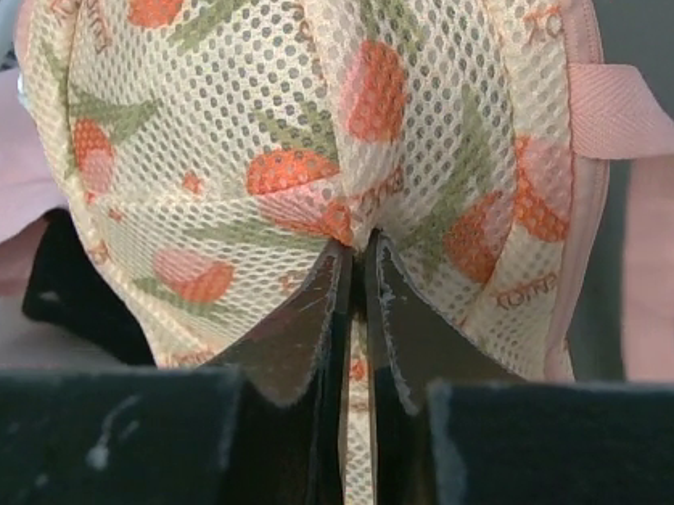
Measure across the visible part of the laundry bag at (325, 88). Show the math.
True size ≈ 16.7 cm
Edge pixels: (23, 78), (653, 100)
Size in pixels = √((653 − 23)² + (100 − 78)²) = 630 px
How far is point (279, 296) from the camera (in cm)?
15.7
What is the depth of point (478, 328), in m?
0.158
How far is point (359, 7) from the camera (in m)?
0.130
